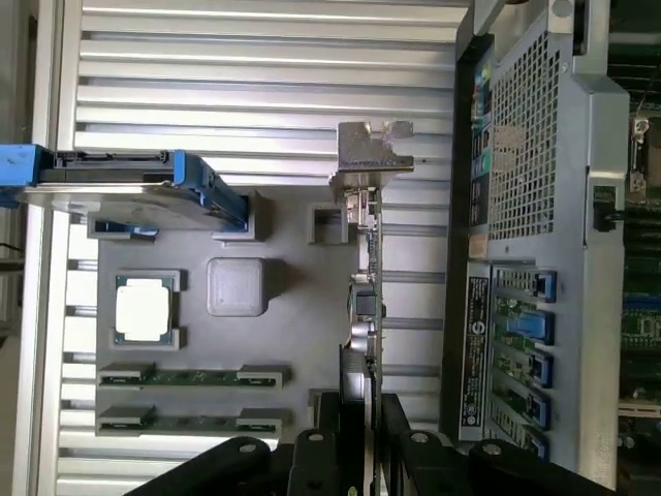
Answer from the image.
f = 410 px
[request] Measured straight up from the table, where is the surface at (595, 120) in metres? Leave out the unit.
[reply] 0.174
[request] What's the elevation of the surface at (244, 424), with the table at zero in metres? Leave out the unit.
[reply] 0.029
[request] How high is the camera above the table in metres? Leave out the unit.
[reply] 0.346
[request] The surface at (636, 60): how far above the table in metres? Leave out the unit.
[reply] 0.026
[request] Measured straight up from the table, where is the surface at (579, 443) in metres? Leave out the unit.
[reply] 0.173
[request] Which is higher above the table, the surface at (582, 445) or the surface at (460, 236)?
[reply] surface at (582, 445)
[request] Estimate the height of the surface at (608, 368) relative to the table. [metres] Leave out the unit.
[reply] 0.174
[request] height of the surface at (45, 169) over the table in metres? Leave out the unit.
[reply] 0.159
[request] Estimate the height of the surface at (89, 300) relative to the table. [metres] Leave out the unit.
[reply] 0.000
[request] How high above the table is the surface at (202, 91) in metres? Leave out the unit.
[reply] 0.000
